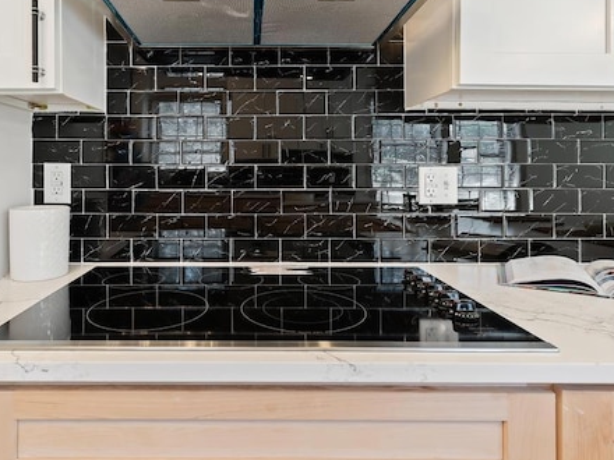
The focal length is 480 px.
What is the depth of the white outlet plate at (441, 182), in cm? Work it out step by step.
Edge pixels: (418, 185), (459, 185)
Actual span: about 13.2 cm
Span in pixels = 459 - 418 = 41 px
Depth = focal length * actual span / span in pixels = 480 * 13.2 / 41 = 154.5 cm
